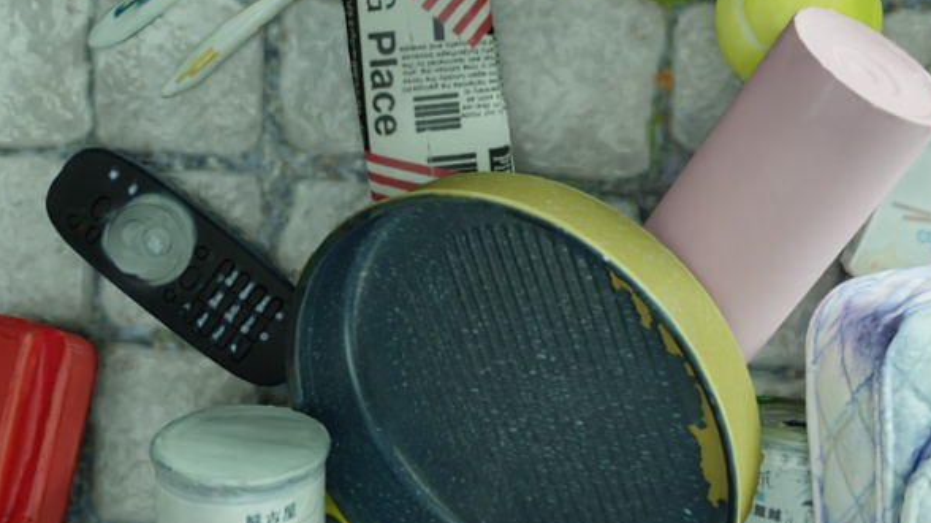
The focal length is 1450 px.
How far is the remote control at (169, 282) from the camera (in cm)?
63.8
